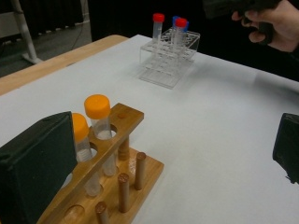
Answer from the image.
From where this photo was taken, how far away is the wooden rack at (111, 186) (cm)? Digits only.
23.1

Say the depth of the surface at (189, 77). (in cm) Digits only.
46.7

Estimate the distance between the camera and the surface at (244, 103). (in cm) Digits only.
39.8

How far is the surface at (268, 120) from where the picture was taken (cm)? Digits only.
36.5

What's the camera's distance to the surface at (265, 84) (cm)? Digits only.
46.4

